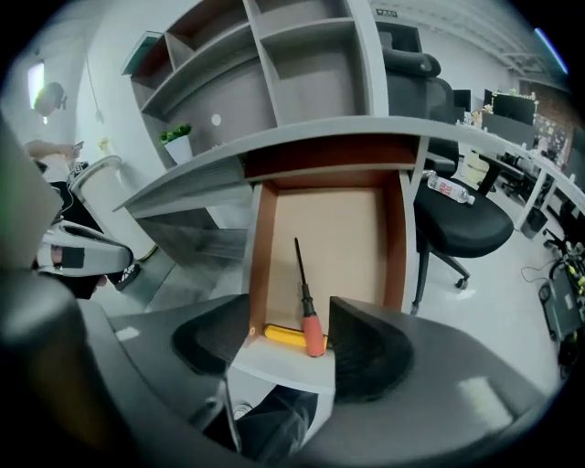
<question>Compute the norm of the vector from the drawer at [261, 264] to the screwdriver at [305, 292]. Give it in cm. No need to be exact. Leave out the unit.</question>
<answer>7</answer>
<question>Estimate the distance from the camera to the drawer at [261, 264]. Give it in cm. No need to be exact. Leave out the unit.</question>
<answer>19</answer>
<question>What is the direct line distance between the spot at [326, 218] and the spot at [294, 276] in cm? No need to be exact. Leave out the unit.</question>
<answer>10</answer>
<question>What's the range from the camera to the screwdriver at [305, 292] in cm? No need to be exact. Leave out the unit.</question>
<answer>18</answer>
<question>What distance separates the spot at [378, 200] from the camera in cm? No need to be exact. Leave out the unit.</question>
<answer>18</answer>
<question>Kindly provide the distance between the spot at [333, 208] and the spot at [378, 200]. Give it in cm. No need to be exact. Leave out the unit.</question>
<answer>7</answer>
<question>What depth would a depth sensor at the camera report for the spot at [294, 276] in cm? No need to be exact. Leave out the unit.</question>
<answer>20</answer>
